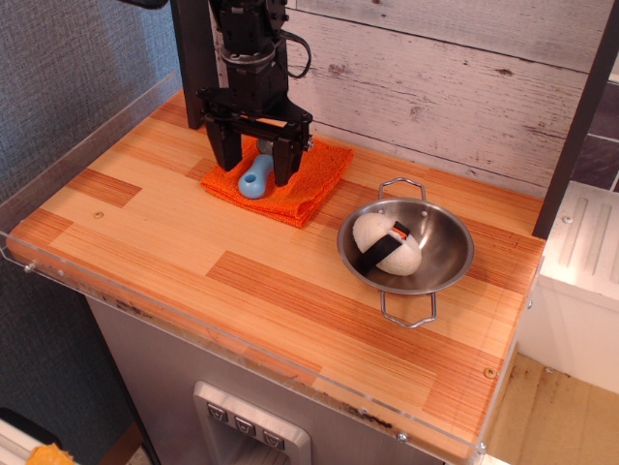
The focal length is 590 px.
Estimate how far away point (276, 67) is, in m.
0.452
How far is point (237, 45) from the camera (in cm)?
42.2
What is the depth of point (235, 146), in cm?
51.1
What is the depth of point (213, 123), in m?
0.478
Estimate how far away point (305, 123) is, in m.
0.450
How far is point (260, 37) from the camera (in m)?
0.416
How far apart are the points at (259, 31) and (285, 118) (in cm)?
6.7
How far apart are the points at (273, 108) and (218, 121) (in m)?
0.052
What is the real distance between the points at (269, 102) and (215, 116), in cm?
5.0
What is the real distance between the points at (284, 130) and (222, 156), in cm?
6.8
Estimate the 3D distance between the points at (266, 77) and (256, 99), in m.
0.017
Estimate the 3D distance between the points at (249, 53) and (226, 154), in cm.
10.3
